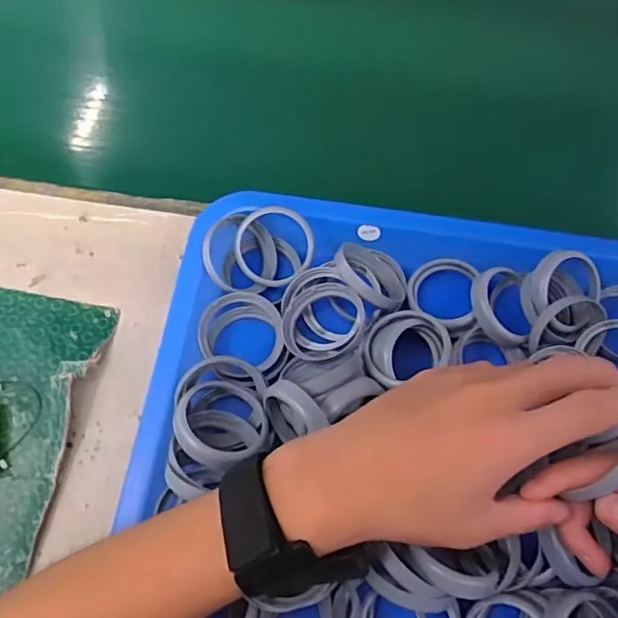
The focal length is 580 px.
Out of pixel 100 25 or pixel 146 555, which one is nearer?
pixel 146 555

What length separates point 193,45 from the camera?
95.1 cm

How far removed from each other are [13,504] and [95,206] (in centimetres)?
23.2

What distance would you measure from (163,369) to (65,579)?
0.138 metres

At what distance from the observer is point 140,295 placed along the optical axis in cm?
44.9

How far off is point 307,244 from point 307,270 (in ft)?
0.069

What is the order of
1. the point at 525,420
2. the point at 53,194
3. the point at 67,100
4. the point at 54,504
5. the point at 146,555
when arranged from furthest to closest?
the point at 67,100
the point at 53,194
the point at 54,504
the point at 146,555
the point at 525,420

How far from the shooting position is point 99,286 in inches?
17.76

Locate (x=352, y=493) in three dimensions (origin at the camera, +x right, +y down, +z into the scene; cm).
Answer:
(1.9, 7.9, 25.3)

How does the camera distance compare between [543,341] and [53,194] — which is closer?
[543,341]

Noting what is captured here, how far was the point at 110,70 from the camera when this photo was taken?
1022mm

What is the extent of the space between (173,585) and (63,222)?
305 mm

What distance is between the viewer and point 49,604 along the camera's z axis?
27.8 cm

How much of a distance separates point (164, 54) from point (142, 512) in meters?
0.849

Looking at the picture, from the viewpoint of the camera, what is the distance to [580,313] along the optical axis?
427 millimetres

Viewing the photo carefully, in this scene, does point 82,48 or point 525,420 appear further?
point 82,48

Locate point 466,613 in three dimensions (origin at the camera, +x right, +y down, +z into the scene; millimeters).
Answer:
(94, 181, 349)

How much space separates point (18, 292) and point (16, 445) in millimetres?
117

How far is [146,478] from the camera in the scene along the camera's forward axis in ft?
1.175

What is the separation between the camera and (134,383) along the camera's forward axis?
1.385 feet

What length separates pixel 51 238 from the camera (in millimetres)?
466

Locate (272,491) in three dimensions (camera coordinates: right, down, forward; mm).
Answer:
(-17, 83, 269)

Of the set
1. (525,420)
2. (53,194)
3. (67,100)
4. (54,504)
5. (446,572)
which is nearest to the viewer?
(525,420)
